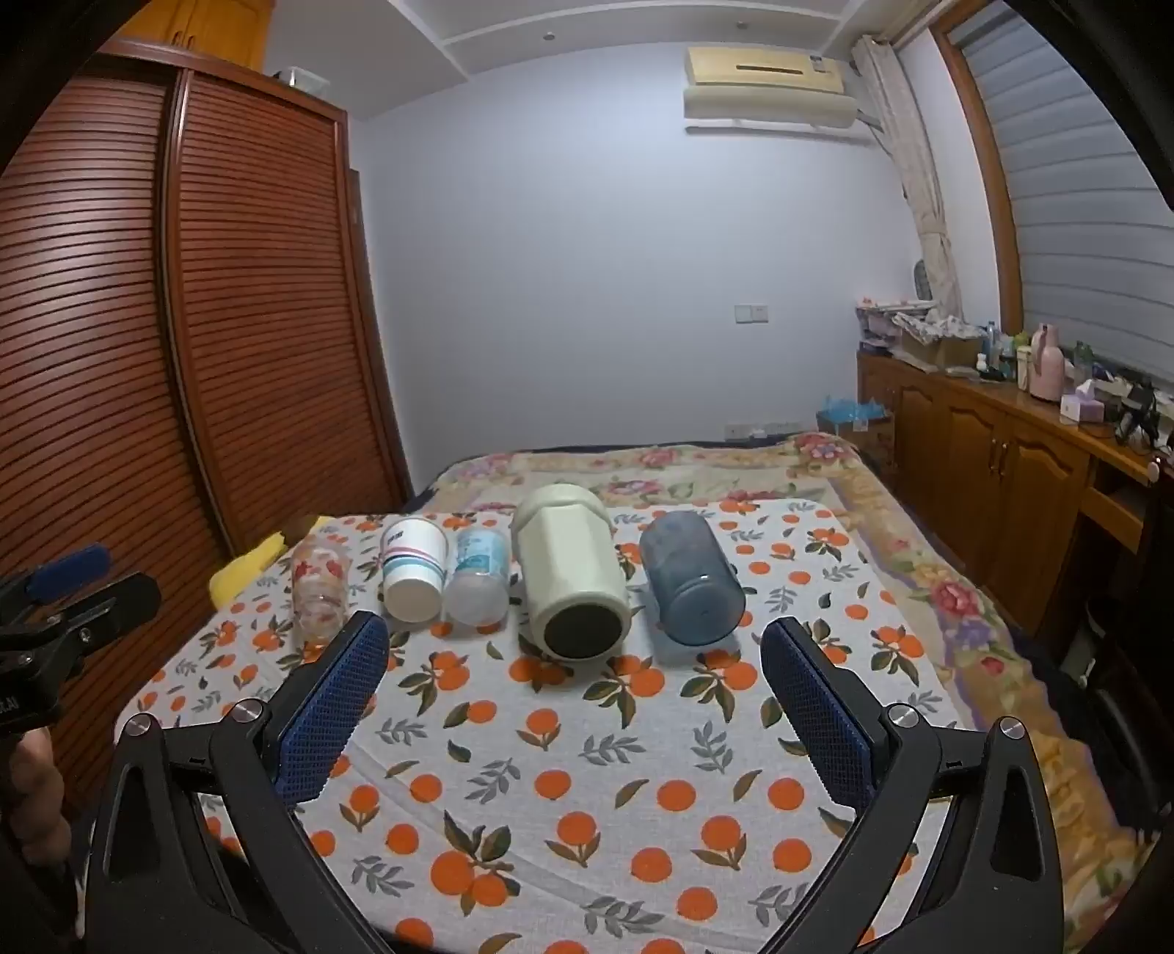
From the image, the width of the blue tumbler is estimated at 2 inches.
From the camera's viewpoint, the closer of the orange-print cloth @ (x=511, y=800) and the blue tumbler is the orange-print cloth.
